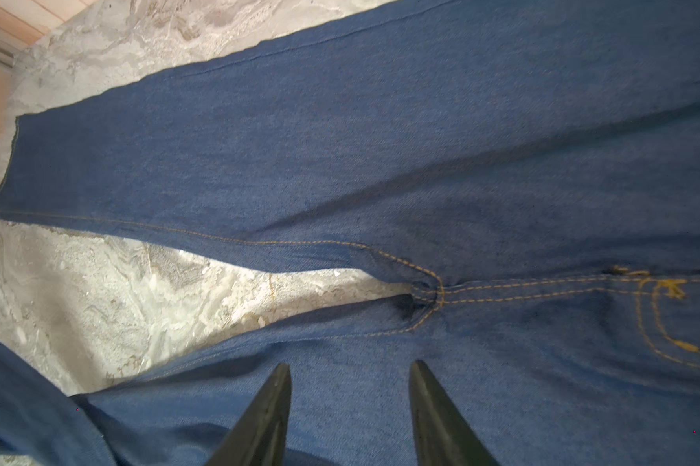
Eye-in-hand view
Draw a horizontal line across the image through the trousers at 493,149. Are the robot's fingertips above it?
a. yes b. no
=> b
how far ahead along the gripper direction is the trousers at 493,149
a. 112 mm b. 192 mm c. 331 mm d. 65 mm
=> a
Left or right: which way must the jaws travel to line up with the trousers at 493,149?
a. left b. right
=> b
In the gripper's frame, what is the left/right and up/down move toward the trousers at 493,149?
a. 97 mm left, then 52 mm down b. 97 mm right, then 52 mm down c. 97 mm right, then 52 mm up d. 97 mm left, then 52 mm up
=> c
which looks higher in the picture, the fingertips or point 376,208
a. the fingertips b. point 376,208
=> b
